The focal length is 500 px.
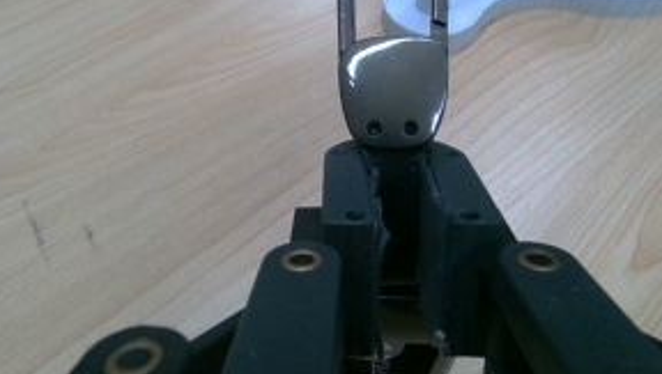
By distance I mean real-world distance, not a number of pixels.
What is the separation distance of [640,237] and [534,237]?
47 mm

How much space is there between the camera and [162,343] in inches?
2.43

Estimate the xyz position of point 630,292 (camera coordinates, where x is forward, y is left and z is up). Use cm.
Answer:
(21.3, -12.8, -4.5)

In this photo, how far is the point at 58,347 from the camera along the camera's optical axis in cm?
21.5

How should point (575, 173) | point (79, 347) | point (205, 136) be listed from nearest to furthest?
point (79, 347) → point (575, 173) → point (205, 136)

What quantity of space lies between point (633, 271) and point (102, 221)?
24.4 centimetres

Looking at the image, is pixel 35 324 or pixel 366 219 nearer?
pixel 366 219

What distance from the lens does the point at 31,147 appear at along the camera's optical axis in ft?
0.868

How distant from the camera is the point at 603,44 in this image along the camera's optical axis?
0.280 meters

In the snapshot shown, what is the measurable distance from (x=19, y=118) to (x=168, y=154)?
0.092m

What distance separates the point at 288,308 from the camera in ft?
0.212

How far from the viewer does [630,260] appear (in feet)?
0.719

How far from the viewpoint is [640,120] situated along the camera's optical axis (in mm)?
254

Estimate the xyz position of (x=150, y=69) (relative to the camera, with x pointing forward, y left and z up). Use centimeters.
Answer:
(28.7, 10.4, 6.8)

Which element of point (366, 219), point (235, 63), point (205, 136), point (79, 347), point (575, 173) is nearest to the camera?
point (366, 219)

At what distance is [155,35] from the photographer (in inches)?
11.82

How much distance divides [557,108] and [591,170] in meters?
0.039

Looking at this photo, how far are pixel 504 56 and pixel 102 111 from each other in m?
0.228

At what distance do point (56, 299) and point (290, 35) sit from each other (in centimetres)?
18.4

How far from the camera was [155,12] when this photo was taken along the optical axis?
1.016 ft

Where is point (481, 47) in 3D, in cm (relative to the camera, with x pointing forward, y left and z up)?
(28.3, -8.8, 8.2)

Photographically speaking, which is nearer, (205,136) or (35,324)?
(35,324)

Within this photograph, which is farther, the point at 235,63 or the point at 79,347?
the point at 235,63
